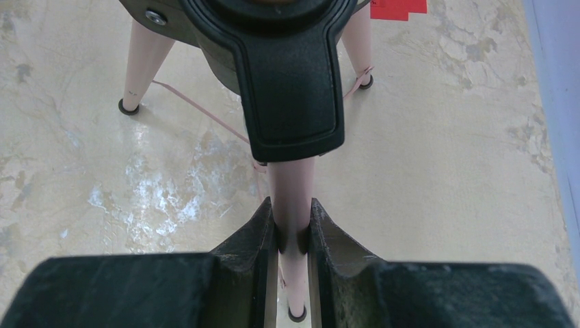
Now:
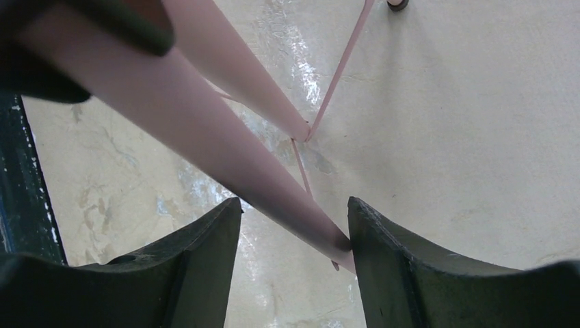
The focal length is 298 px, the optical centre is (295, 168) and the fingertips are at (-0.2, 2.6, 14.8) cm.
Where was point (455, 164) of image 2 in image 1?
[375, 222]
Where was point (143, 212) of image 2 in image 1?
[73, 198]
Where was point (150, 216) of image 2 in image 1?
[79, 204]
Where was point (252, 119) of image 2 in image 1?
[218, 138]
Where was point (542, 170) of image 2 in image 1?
[433, 242]
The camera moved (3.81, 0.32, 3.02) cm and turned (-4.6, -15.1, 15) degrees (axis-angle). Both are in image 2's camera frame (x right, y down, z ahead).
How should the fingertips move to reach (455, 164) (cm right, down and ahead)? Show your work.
Same point in image 1: (375, 222)
Lens distortion: small
Without the rotation = (375, 222) rotated by (4.6, 15.1, -15) degrees = (476, 167)
Shift in x = 476 - 455 = 21 px
Pixels from centre = 476 - 295 = 181 px
Depth = (focal length * move right - pixels from centre * move ahead) / shift = (298 * 3.81 - 181 * 3.02) / 21 = (1135.38 - 546.62) / 21 = 588.76 / 21 = 28.0 cm
Right of the camera = (x - centre x) * depth / focal length = (455 - 295) * 28.0 / 298 = 15.0 cm
Down from the camera = (y - centre y) * depth / focal length = (164 - 168) * 28.0 / 298 = -0.4 cm
From the fingertips = (right, down, depth) - fingertips = (15.0, -0.4, 28.0) - (-0.2, 2.6, 14.8) = (15.2, -3.0, 13.2) cm
Between the fingers? no
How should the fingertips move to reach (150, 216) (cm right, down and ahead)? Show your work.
Same point in image 1: (79, 204)
Lens distortion: small
Without the rotation = (79, 204) rotated by (4.6, 15.1, -15) degrees = (193, 215)
Shift in x = 193 - 150 = 43 px
Pixels from centre = 193 - 295 = -102 px
Depth = (focal length * move right - pixels from centre * move ahead) / shift = (298 * 3.81 - (-102) * 3.02) / 43 = (1135.38 - (-308.04)) / 43 = 1443.42 / 43 = 33.6 cm
Right of the camera ≈ -16.6 cm
Down from the camera ≈ 5.6 cm
From the fingertips = (right, down, depth) - fingertips = (-16.6, 5.6, 33.6) - (-0.2, 2.6, 14.8) = (-16.4, 3.0, 18.8) cm
Between the fingers? no
